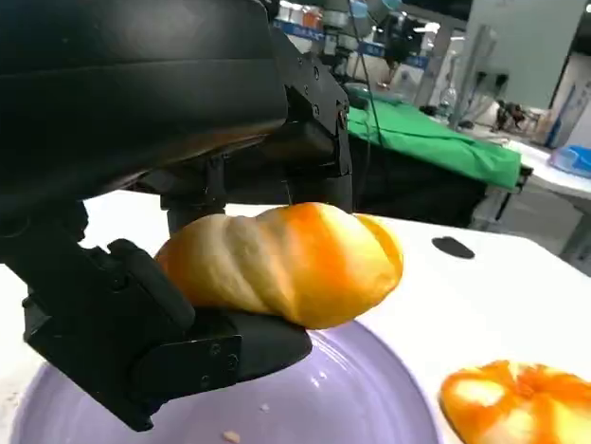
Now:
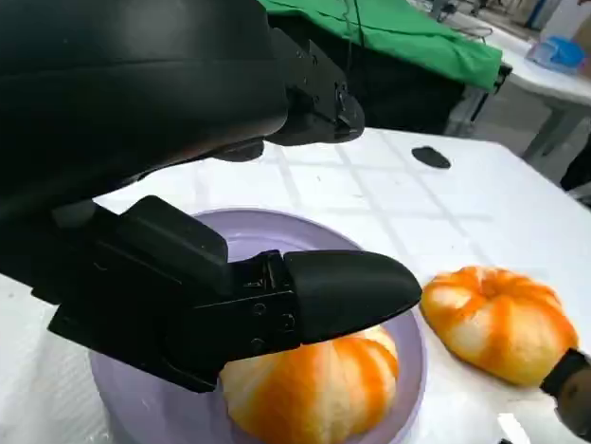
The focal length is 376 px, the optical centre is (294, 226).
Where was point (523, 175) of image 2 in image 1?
[557, 270]
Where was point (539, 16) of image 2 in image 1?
[557, 138]
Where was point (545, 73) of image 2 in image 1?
[568, 177]
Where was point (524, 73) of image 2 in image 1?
[546, 176]
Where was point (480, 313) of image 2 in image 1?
[517, 414]
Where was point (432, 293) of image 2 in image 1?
[454, 386]
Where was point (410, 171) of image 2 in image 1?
[430, 260]
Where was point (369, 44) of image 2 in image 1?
[388, 144]
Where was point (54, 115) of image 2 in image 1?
on the gripper
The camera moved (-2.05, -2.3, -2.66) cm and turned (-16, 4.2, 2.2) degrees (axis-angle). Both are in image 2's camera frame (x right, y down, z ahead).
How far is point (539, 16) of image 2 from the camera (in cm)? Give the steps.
Same point in image 1: (557, 138)
Lens distortion: small
Without the rotation = (557, 138) rotated by (16, -4.2, -2.2) degrees = (539, 13)
Disparity in y = 13 - 16 = -3 px, too small to triangulate
Depth ~ 562.4 cm
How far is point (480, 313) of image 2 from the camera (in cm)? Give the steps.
Same point in image 1: (517, 414)
Lens distortion: small
Without the rotation = (517, 414) rotated by (16, -4.2, -2.2) degrees = (468, 285)
Disparity in y = 285 - 313 = -28 px
Pixels from centre = 285 - 226 = 59 px
Depth = (focal length * move down - pixels from centre * move ahead) / disparity = (376 * (-2.3) - 59 * (-2.66)) / (-28) = (-864.8 - (-156.94)) / (-28) = -707.86 / (-28) = 25.3 cm
